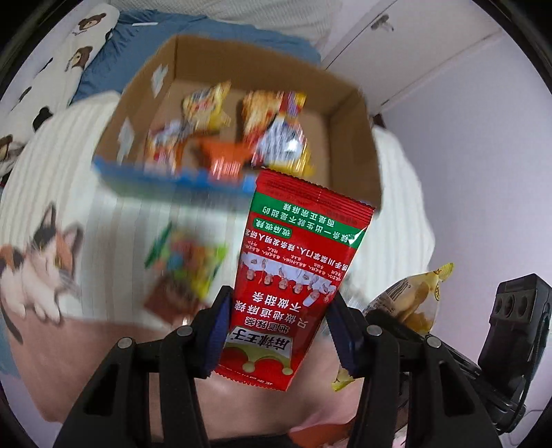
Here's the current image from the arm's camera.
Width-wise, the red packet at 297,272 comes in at 0.049 m.
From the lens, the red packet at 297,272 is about 0.097 m away.
